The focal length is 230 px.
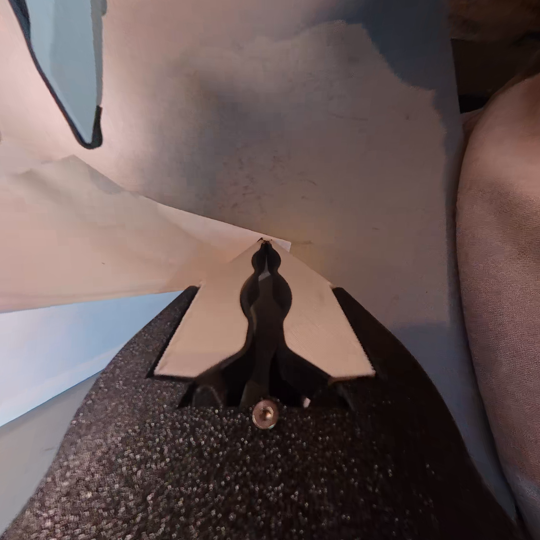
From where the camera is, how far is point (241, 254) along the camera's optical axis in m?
0.119

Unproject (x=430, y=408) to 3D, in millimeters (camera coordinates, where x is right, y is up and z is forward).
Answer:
(40, -34, 58)

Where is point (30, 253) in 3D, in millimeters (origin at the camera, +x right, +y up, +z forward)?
(-144, 10, 137)

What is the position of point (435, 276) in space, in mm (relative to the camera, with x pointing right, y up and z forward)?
(116, -4, 161)

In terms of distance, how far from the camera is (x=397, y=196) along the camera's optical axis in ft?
0.565

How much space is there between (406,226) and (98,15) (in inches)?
7.45

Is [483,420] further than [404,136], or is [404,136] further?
[404,136]

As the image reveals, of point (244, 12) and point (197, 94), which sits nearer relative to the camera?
point (197, 94)

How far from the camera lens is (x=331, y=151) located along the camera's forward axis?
176 millimetres

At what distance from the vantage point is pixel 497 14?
1.260m

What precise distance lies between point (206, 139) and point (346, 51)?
0.151 m

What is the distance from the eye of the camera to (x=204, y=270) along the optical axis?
147 millimetres

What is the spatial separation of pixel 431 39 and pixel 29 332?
1.273 feet

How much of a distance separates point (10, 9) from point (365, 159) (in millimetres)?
298

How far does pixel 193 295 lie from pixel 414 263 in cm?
15.0

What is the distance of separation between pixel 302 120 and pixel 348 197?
72 mm

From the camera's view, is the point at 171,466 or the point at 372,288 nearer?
the point at 171,466

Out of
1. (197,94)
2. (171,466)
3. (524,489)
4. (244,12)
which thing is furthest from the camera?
(244,12)

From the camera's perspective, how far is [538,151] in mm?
136

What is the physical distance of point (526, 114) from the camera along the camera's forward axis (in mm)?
155

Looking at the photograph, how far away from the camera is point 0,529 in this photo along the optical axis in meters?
0.111

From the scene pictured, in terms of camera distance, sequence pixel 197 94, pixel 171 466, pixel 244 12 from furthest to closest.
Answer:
pixel 244 12
pixel 197 94
pixel 171 466

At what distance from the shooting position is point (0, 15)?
0.172 m
